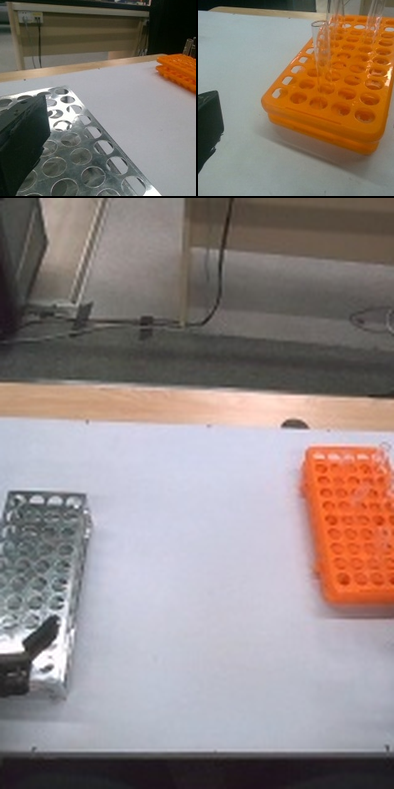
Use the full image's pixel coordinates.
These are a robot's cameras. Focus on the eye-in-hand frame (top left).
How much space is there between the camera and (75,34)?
5.356 feet

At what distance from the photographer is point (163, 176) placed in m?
0.231

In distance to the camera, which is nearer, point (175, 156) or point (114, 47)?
point (175, 156)

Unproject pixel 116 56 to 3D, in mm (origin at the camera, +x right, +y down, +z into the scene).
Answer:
(238, -513, 2239)

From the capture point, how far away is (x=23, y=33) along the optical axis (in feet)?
4.816

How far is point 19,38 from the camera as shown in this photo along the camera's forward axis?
4.864ft

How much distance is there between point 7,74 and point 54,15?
3.730ft

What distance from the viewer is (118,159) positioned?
6.48 inches

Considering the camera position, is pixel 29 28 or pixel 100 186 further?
pixel 29 28

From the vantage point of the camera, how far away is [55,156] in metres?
0.166

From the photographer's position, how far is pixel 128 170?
0.508 ft

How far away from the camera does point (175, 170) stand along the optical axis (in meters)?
0.240

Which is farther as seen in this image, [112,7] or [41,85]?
[112,7]

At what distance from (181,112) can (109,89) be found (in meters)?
0.169

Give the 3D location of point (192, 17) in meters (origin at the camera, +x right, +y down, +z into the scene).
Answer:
(0.639, -0.544, 1.164)

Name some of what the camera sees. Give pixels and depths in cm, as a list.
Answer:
- metal rack (75,148): 17.4 cm

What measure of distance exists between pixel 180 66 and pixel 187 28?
96.0cm

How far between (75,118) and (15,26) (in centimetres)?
147.6
